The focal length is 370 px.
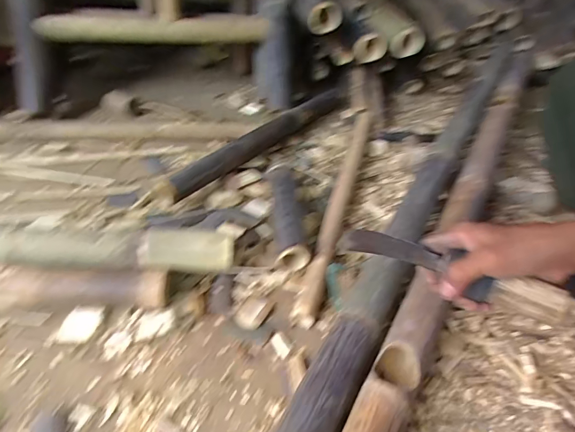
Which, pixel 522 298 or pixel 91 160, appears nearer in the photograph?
pixel 522 298

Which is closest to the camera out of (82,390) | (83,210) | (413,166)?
(82,390)

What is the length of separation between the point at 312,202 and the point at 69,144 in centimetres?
59.3

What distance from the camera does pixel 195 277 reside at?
611mm

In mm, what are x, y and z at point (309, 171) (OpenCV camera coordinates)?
(52, -104, 857)

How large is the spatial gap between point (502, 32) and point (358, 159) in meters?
0.951

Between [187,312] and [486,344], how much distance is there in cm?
47.0

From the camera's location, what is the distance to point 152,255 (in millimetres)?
576

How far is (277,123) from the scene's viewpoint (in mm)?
920

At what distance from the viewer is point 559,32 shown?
1.275 meters

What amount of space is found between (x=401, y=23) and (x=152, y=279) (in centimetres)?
86.1

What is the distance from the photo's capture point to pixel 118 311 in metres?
0.569

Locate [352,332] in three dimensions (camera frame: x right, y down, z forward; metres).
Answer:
(0.087, 0.156, 0.491)

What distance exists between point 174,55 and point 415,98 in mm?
788

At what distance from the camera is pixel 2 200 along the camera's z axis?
0.729 metres

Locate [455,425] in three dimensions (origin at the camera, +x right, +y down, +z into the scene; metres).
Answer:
(0.222, 0.277, 0.485)

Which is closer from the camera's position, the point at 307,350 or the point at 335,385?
the point at 335,385

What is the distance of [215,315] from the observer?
0.581 m

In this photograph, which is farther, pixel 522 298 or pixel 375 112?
pixel 375 112

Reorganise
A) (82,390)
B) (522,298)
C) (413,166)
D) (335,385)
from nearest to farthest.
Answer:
(522,298) → (335,385) → (82,390) → (413,166)

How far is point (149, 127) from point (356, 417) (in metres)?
0.803

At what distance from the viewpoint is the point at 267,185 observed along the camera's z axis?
31.44 inches

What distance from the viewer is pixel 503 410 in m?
0.502
